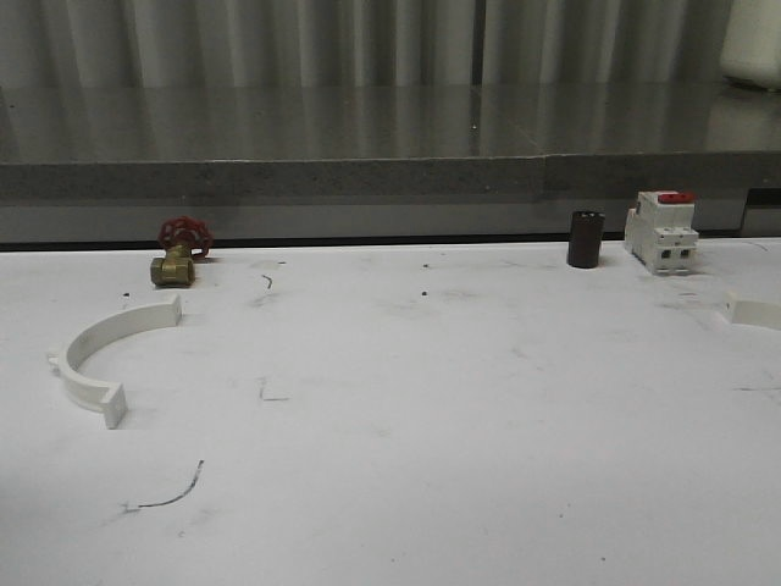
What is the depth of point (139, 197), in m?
0.632
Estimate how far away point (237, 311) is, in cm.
52.2
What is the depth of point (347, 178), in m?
0.623
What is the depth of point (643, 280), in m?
0.572
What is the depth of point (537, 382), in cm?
41.8
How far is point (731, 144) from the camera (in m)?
1.072
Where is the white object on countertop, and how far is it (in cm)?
(752, 51), 101.3 cm
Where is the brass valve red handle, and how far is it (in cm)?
(188, 238), 60.0 cm
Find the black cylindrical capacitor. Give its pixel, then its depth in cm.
(586, 228), 57.6 cm
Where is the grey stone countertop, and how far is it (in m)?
(59, 142), 1.285 m
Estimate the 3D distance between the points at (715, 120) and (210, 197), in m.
0.949
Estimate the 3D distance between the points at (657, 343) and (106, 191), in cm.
54.9
